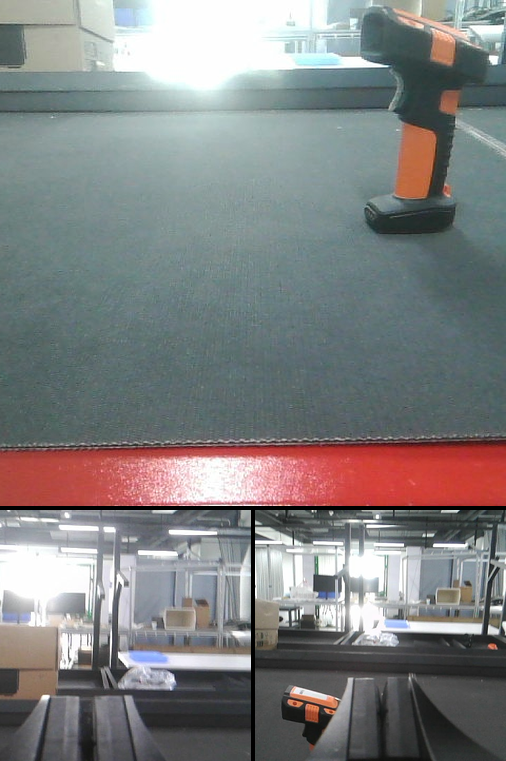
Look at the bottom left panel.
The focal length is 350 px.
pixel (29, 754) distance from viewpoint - 8.3 cm.
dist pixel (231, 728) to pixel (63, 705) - 110.1 cm.
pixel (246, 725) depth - 113.8 cm.
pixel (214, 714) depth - 112.6 cm.
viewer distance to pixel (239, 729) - 111.3 cm.
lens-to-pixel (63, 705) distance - 10.3 cm.
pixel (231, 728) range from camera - 112.3 cm.
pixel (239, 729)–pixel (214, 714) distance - 8.0 cm.
